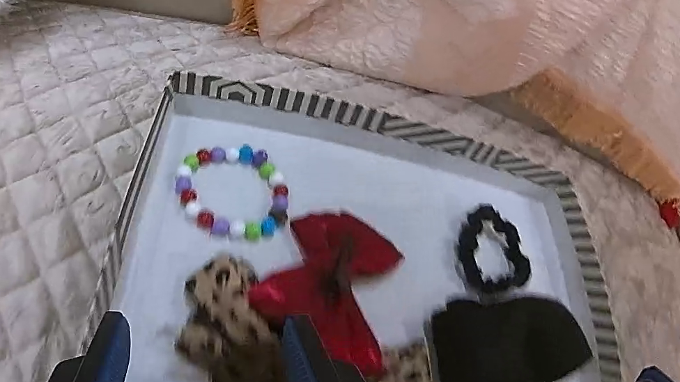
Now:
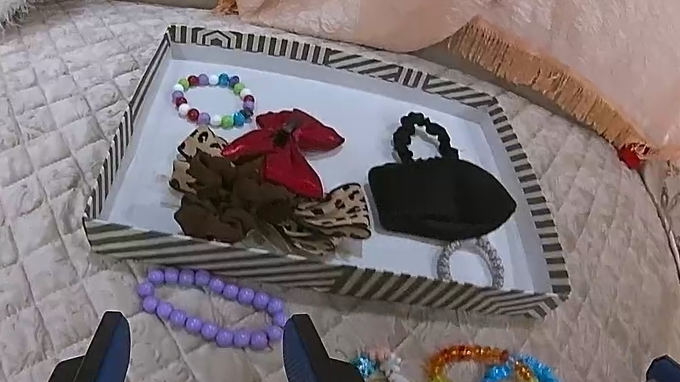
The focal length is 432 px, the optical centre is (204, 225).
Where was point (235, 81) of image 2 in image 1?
[261, 158]
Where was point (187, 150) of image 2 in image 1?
[200, 293]
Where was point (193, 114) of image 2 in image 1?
[205, 219]
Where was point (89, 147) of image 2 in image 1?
[64, 265]
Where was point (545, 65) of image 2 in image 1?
[610, 121]
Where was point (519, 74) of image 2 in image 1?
[581, 130]
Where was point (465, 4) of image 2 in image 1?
[542, 51]
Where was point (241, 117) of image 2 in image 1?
[271, 222]
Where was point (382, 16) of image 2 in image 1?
[441, 54]
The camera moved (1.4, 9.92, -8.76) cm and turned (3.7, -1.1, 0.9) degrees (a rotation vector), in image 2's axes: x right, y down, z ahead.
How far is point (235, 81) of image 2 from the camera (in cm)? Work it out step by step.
In image 1: (261, 158)
Lens distortion: too large to triangulate
Estimated depth ≈ 35.6 cm
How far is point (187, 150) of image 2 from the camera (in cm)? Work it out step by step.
In image 1: (200, 293)
Lens distortion: small
Without the rotation = (200, 293) rotated by (-3.7, 1.1, -0.9) degrees = (210, 322)
Shift in y = 322 − 150 = 172 px
Pixels from centre = 322 − 225 = 97 px
Depth = (focal length × move down − pixels from centre × move ahead) / shift = (432 × 9.92 − 97 × (-8.76)) / 172 = (4285.44 − (-849.72)) / 172 = 5135.16 / 172 = 29.9 cm
